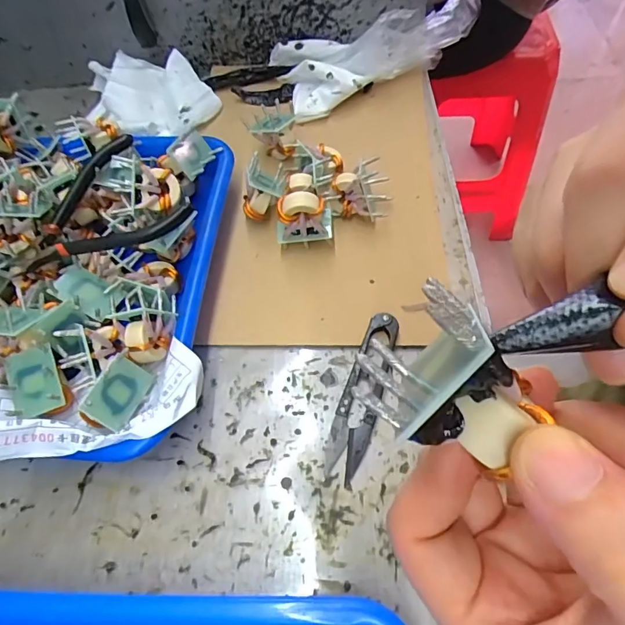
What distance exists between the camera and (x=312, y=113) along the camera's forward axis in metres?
0.39

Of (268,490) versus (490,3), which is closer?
(268,490)

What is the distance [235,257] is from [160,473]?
15.5 centimetres

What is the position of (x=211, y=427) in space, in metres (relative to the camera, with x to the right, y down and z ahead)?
(-0.061, 0.069, 0.271)

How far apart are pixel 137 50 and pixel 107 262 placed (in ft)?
0.80

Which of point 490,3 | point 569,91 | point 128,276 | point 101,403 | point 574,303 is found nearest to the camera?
point 574,303

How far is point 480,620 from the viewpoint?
10.8 centimetres

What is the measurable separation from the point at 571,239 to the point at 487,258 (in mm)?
1159

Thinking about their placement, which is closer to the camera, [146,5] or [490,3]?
[146,5]

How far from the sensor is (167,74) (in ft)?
1.30

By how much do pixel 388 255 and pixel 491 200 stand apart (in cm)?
87.1

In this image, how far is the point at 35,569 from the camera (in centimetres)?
23.9

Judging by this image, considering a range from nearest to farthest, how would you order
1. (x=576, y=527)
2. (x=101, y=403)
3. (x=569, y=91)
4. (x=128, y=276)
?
(x=576, y=527)
(x=101, y=403)
(x=128, y=276)
(x=569, y=91)

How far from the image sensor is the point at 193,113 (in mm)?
390

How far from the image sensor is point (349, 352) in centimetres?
29.0

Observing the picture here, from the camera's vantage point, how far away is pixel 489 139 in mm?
1307

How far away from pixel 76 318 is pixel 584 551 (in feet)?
0.92

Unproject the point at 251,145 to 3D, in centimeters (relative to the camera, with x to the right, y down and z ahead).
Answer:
(-5.2, -14.5, 39.0)

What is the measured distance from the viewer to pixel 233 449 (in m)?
0.26

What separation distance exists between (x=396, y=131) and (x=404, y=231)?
0.429 feet

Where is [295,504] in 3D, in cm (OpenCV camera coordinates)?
(-0.9, 10.5, 24.6)

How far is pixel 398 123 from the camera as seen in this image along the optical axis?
41.3cm

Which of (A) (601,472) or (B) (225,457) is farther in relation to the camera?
(B) (225,457)
